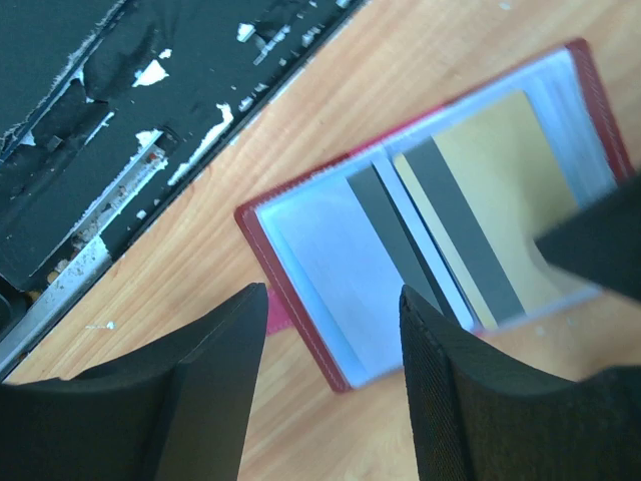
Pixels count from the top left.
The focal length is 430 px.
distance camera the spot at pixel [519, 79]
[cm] Roughly 15.9 centimeters from the viewpoint.
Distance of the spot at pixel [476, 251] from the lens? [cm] 17.4 centimeters or so.
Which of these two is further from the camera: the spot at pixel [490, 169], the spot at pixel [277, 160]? The spot at pixel [277, 160].
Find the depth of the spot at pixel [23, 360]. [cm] It's 23.4 centimeters away.
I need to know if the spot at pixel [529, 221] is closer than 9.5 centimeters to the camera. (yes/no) no
